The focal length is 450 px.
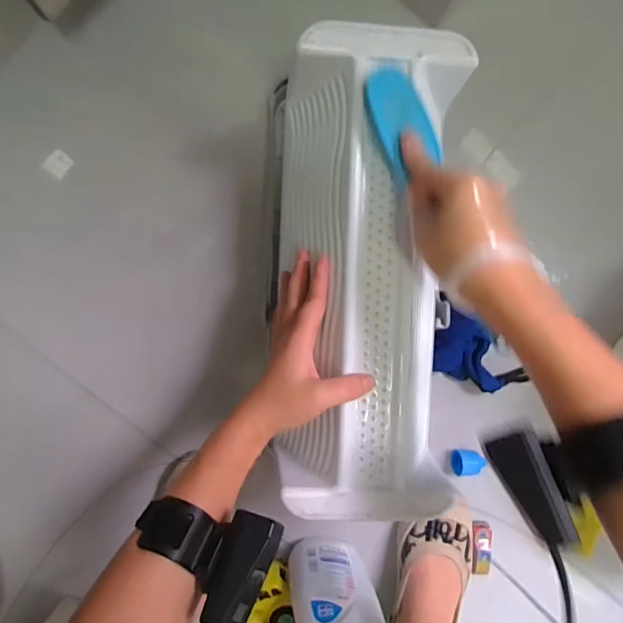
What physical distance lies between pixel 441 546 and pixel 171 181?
1.829ft

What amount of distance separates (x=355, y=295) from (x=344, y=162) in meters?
0.112

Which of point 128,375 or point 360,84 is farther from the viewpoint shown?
point 128,375

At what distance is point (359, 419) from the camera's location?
383mm

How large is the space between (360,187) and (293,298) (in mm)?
112

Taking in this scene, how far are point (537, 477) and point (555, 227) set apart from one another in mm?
449

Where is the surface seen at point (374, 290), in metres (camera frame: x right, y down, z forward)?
(0.053, -0.018, 0.378)

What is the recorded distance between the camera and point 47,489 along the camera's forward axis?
0.543 metres

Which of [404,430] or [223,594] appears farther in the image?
[404,430]

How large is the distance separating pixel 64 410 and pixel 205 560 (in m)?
0.337

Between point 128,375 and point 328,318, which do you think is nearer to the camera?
point 328,318

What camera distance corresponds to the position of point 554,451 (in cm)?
26.9

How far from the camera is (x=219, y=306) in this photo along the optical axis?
55.9 centimetres

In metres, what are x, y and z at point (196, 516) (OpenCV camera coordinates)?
(-0.079, 0.142, 0.311)

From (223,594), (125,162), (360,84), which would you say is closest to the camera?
(223,594)

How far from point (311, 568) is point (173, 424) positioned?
0.231 metres

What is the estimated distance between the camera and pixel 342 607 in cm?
44.7

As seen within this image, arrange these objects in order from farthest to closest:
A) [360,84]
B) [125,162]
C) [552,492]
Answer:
[125,162], [360,84], [552,492]

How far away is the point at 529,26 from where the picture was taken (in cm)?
58.9

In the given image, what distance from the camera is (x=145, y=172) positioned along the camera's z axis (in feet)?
1.821

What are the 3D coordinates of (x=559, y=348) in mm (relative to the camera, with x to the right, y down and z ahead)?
(141, 21, 255)

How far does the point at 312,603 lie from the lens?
1.473ft

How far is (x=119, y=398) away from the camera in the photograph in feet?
1.774
